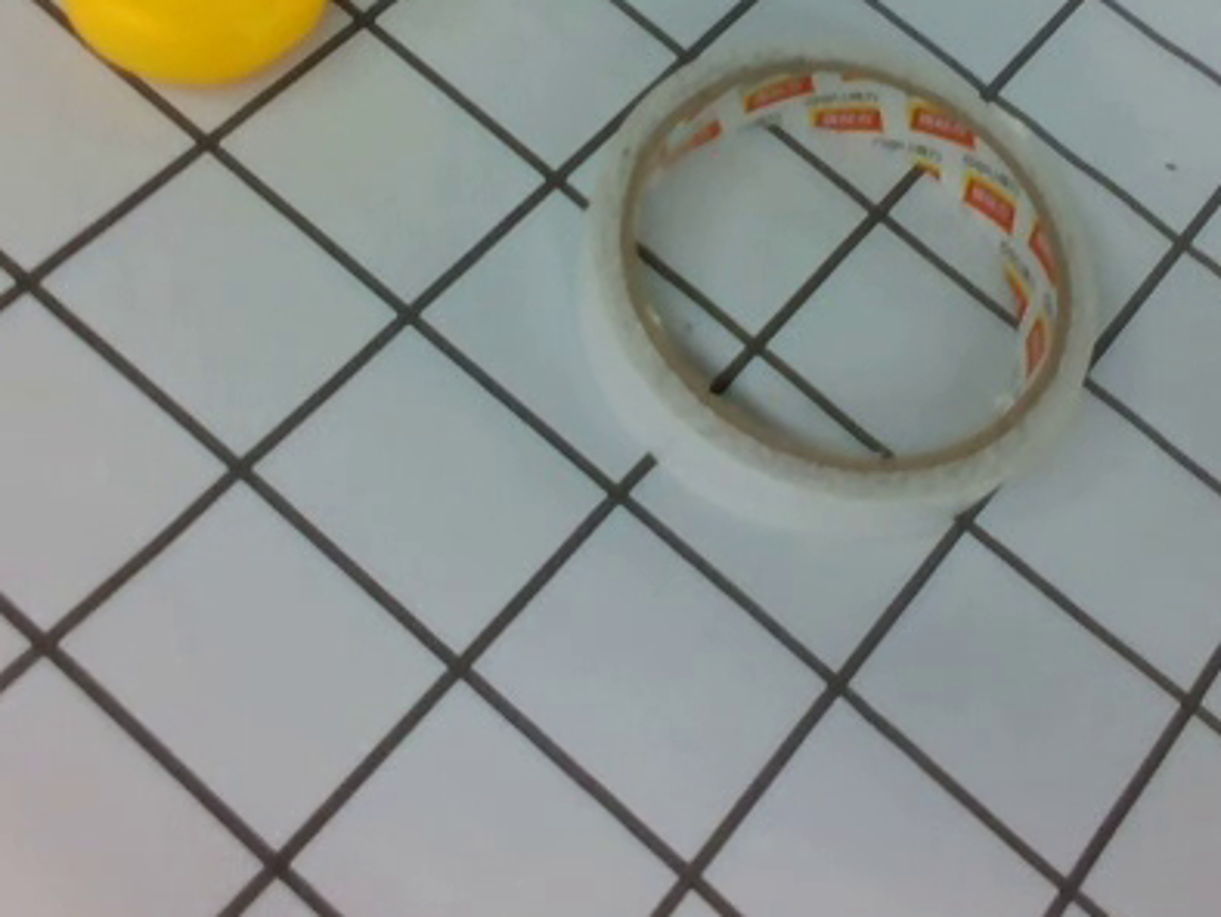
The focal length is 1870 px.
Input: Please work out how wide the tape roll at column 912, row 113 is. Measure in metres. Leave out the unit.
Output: 0.094
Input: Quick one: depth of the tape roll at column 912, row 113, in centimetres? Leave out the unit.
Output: 35.6
